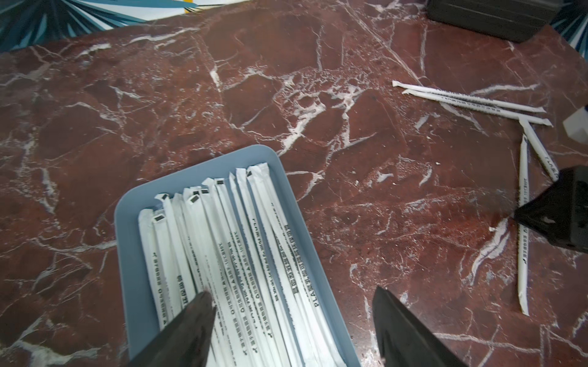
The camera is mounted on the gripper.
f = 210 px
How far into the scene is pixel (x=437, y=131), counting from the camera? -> It's roughly 308 millimeters from the lens.
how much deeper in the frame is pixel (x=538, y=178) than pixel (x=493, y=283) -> It's 44 millimeters farther away.
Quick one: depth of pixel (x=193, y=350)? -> The depth is 79 millimeters.
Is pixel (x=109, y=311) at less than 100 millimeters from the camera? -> No
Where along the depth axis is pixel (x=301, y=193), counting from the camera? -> Somewhere near 272 millimeters.
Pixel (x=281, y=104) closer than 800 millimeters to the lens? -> Yes
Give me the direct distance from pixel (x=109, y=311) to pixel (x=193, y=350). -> Around 228 millimeters, point to point.
